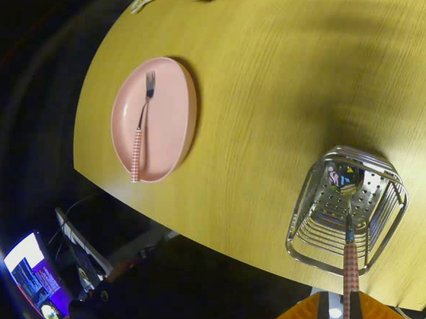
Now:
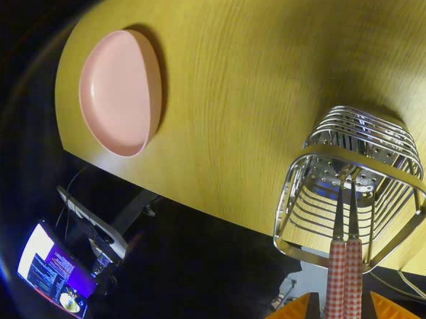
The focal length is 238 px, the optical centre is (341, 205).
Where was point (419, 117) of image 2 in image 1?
[400, 155]
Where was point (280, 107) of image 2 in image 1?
[293, 150]
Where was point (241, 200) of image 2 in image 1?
[248, 235]
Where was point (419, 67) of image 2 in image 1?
[397, 118]
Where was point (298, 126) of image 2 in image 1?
[305, 167]
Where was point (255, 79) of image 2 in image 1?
[275, 126]
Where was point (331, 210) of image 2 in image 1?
[330, 243]
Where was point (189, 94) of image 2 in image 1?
[217, 134]
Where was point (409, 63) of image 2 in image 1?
[390, 115]
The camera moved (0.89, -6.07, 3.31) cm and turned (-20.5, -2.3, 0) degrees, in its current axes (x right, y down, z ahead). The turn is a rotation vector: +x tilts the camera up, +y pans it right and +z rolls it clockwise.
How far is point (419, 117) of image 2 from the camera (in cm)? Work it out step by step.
Match in image 1: (400, 155)
Lens distortion: too large to triangulate
Depth ≈ 17.8 cm
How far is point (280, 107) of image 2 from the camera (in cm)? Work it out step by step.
Match in image 1: (293, 150)
Lens distortion: too large to triangulate
Depth ≈ 19.1 cm
